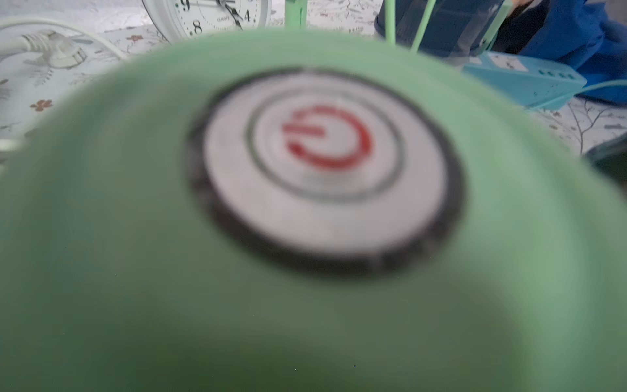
The side of the gripper that the teal charger block is on is the right.
Looking through the camera, the teal charger block is about 22.3 centimetres away.
In image space, the end effector points at the teal charger block after moving up.
